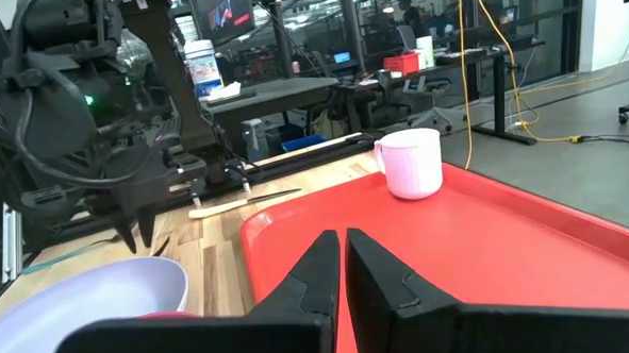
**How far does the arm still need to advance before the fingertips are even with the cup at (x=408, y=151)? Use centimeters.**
37.9 cm

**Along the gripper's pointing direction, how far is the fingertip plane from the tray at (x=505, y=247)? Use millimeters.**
235 mm

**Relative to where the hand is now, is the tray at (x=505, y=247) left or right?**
right

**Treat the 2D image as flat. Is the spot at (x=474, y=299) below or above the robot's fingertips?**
below

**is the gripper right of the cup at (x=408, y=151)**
no

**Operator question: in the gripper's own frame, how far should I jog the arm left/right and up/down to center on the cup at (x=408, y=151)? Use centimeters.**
right: 13.2 cm; down: 7.3 cm

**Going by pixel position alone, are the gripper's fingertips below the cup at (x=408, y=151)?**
yes

